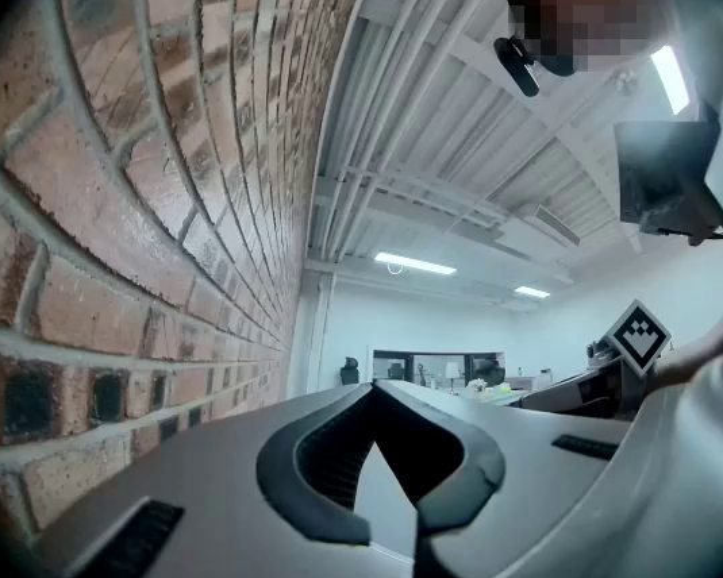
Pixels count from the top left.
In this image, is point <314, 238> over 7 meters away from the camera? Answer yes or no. No.
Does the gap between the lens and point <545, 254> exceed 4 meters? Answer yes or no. No.
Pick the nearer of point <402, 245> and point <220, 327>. Point <220, 327>.
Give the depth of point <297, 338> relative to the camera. About 3.29 meters.
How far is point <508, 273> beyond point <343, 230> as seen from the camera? About 0.93 meters.
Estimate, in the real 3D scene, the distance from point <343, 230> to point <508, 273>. About 3.40 meters.
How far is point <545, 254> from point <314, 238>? About 3.70 meters.
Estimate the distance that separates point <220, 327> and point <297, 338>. About 3.13 meters.
